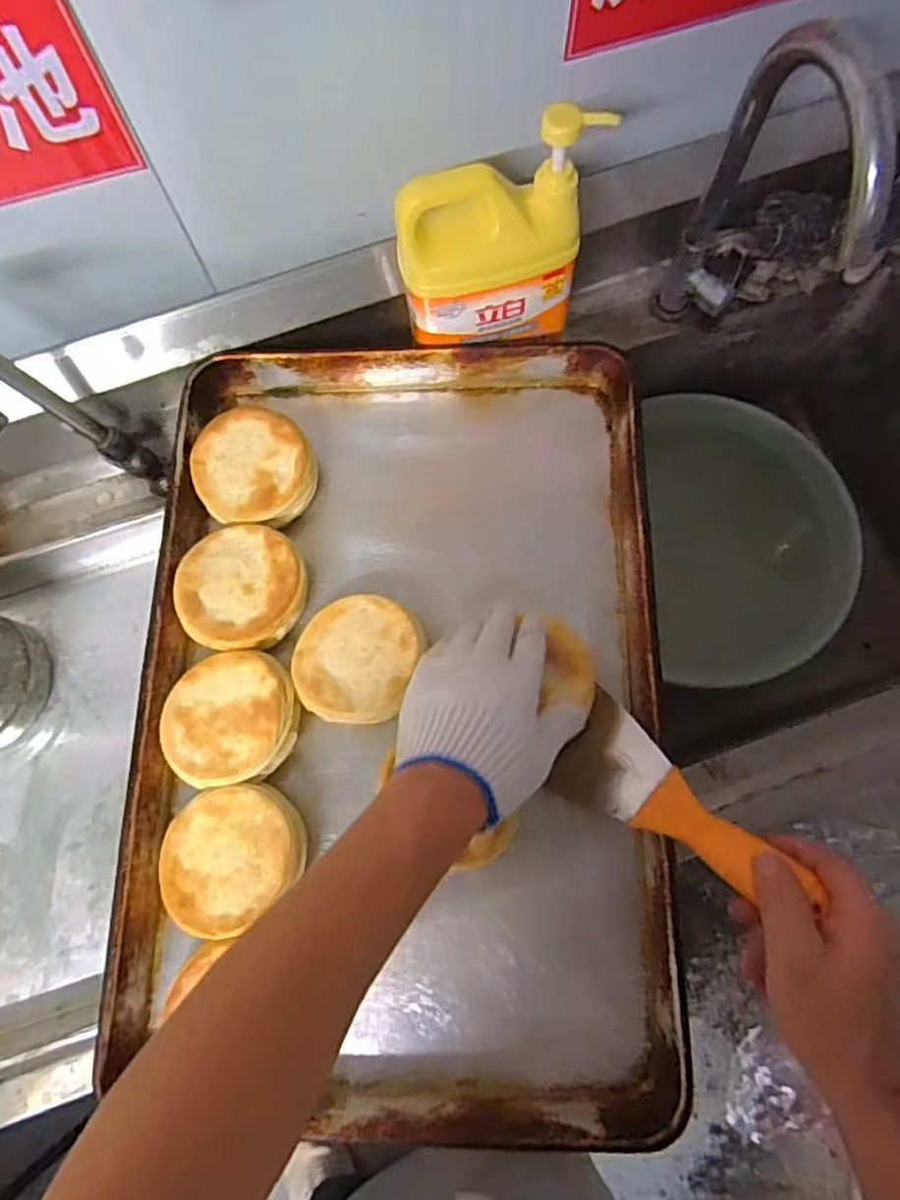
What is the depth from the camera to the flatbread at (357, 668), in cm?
54.6
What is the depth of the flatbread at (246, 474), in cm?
59.5
